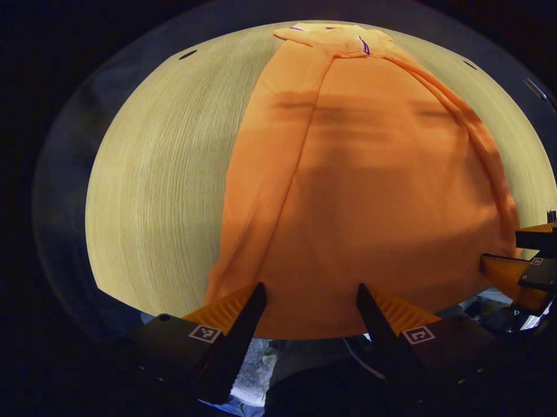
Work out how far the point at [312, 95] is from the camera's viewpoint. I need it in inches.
6.5
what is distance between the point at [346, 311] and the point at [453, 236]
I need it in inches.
5.3
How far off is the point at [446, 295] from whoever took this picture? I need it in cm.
10.8
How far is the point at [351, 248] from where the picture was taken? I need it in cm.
13.6
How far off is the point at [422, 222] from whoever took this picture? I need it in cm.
12.9
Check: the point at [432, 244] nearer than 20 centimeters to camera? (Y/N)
Y.
